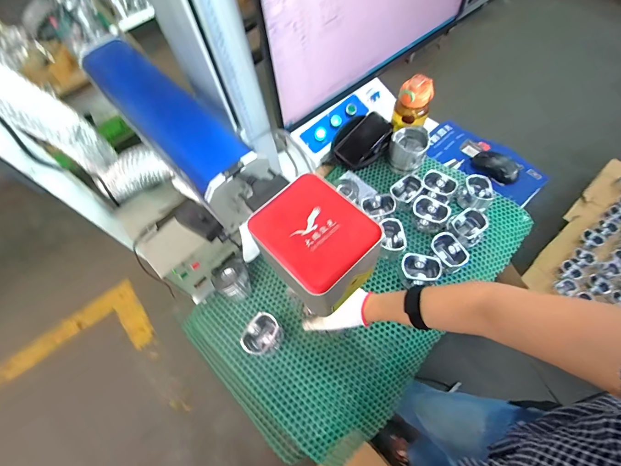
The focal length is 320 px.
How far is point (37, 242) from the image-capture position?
1.605 m

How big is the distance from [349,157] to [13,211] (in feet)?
6.140

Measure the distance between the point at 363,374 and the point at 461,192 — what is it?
45.9cm

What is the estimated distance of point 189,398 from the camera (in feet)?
4.198

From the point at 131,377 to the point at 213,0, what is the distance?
4.744 ft

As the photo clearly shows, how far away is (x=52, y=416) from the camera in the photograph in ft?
4.224

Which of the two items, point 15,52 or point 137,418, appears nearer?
point 137,418

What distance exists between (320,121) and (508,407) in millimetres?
732

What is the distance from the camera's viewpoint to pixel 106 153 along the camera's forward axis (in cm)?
71.8

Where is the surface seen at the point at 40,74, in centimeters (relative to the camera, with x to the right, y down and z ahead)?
(-124.5, -72.8, 146.4)

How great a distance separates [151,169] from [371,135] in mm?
548

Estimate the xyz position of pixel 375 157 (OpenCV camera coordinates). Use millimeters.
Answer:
(164, -191, 799)

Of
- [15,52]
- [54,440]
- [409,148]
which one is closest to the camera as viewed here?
[409,148]

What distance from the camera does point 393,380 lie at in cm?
59.9

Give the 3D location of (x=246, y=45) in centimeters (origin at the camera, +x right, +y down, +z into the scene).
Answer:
(-9.2, -27.0, 45.9)

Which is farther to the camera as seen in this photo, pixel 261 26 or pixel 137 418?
pixel 137 418

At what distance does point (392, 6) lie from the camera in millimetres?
620

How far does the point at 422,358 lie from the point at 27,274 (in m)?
1.842

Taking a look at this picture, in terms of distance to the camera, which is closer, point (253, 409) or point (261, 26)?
point (261, 26)

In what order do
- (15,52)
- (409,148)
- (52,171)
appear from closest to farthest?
(52,171)
(409,148)
(15,52)

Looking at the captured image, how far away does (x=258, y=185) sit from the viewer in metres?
0.378

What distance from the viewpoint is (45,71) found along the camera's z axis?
1469mm

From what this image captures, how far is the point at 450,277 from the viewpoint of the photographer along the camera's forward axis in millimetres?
668
